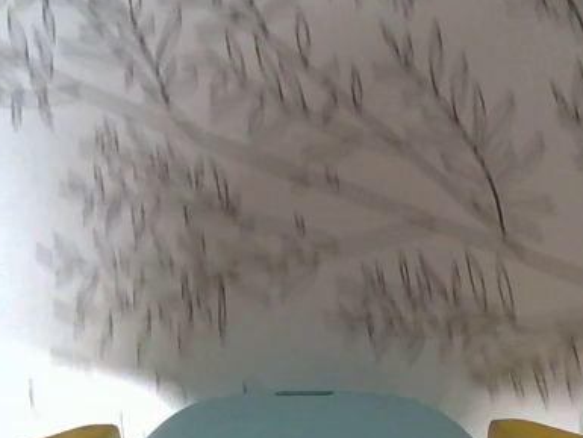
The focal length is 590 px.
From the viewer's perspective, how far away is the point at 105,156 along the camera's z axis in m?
0.10

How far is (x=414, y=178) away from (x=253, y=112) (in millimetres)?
28

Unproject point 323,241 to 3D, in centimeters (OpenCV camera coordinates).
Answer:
(0.5, 0.4, 10.0)

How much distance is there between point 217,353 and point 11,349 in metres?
0.04

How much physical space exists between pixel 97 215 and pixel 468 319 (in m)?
0.07

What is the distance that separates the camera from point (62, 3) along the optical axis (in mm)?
94

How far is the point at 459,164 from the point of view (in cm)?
9.6

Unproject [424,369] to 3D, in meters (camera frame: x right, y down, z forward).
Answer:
(0.024, 0.027, 0.104)

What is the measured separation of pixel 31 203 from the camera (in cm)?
10.2

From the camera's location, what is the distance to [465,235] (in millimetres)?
98

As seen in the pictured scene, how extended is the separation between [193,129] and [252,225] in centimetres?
1.9

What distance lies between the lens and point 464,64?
0.09 metres

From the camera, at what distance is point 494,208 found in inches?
3.82

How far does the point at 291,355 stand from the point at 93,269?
1.50 inches

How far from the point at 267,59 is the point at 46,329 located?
6.2cm

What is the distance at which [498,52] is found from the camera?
92 millimetres

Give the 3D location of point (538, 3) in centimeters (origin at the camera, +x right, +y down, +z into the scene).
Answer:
(3.8, -3.3, 9.0)

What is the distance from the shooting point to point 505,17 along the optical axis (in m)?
0.09
